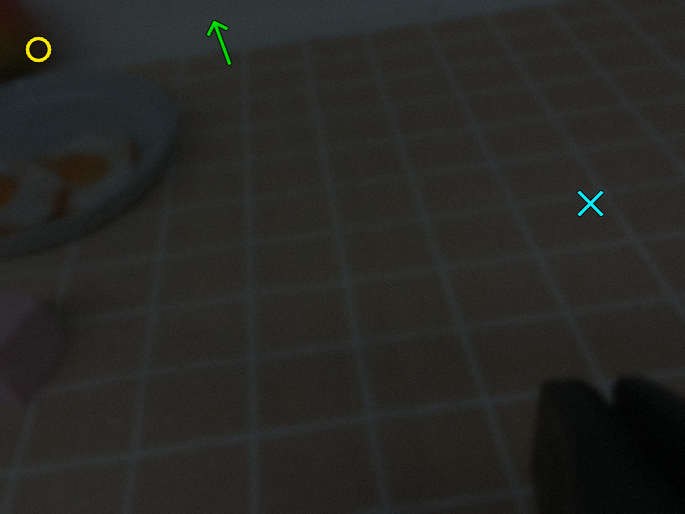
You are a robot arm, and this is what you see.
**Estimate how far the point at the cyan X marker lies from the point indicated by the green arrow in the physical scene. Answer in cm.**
Roughly 34.0 cm

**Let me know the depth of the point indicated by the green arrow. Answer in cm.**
Roughly 53.7 cm

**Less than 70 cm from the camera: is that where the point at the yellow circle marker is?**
Yes

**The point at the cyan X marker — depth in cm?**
Roughly 34.7 cm

